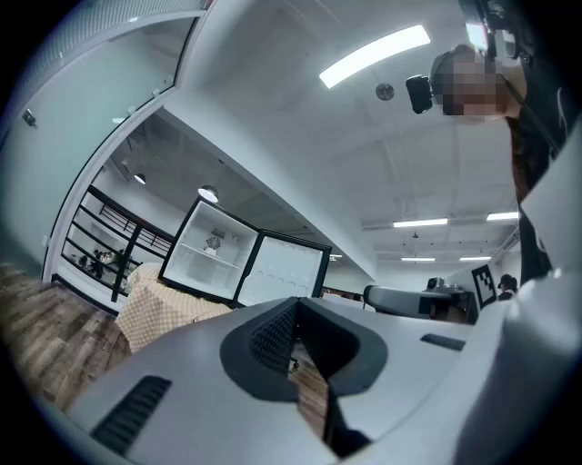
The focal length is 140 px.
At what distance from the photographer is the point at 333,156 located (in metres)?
2.75

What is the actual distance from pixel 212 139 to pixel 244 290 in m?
1.84

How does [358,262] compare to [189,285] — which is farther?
[358,262]

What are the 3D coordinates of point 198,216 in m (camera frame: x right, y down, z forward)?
(-0.615, -0.101, 0.790)

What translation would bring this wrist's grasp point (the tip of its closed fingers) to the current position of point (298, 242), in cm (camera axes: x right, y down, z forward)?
(2.2, 0.6, 63.4)

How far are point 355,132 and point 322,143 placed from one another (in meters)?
0.70

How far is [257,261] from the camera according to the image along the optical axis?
0.74 meters

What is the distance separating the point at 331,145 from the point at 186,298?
10.537 feet

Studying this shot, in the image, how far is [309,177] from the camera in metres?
2.74

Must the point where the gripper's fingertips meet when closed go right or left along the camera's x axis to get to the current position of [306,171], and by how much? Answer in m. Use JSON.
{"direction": "right", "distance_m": 0.256}

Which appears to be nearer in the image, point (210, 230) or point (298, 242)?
point (298, 242)

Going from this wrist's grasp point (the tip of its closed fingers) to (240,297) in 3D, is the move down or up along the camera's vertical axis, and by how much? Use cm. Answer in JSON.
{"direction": "down", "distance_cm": 27.6}

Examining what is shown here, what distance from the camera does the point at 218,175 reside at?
314.4 centimetres

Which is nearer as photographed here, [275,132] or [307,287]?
[307,287]

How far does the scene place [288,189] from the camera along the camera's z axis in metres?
2.30

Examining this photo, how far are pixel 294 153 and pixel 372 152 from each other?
160.8 cm

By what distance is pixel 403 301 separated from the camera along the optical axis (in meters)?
0.11

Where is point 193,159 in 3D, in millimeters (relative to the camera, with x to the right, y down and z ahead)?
(-2488, -1818, 2748)

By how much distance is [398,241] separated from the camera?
4.32 metres

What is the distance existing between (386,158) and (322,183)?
150.5cm

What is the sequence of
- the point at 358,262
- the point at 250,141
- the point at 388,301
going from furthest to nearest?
the point at 358,262 > the point at 250,141 > the point at 388,301

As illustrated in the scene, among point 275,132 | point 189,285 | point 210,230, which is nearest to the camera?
point 189,285

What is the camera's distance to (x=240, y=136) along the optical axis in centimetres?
170.8

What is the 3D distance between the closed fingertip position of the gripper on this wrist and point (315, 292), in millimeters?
578

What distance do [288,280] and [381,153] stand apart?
3.06 meters

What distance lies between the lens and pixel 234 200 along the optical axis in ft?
12.89

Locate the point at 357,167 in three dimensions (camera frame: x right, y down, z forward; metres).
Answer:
(1.463, -1.467, 2.781)
